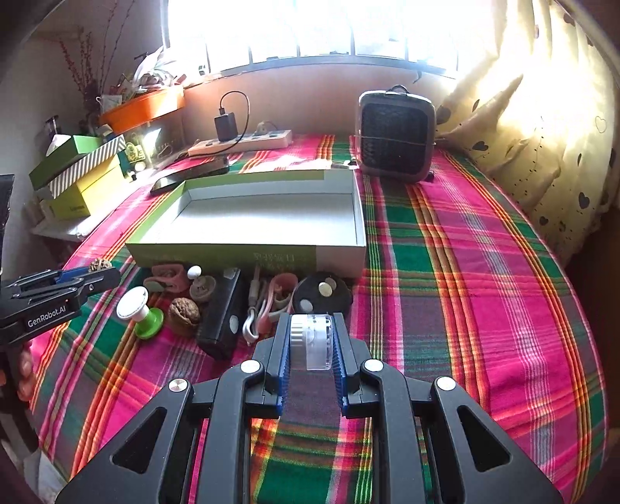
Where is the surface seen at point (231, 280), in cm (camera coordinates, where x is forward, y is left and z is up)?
(16.9, 5.7, -1.5)

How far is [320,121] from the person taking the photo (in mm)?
554

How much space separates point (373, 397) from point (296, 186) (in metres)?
0.272

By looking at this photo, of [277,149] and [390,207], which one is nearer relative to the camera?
[390,207]

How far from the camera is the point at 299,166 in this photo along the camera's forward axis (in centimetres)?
37.9

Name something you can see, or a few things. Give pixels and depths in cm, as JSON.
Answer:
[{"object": "white cap", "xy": [312, 341], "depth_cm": 9.5}, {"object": "green-and-white spool", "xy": [140, 313], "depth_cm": 15.0}, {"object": "small dark heater", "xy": [395, 135], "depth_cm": 28.1}, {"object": "black case", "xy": [223, 314], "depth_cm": 14.7}, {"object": "black round disc", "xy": [323, 292], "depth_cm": 15.8}]

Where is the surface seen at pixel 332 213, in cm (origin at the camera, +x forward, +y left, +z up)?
(26.5, -2.7, 5.3)

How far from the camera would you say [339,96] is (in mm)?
499

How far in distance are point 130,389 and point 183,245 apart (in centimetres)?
13.3

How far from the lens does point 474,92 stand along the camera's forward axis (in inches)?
13.35

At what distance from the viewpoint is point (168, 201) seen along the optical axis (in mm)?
269

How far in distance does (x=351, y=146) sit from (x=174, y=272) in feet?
1.408

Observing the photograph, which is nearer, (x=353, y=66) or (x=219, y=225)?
(x=219, y=225)

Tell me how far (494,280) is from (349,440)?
7.57 inches

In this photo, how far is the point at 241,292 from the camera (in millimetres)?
171

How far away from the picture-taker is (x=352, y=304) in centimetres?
17.9

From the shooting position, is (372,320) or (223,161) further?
(223,161)

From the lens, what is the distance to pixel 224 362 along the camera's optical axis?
14.9 cm
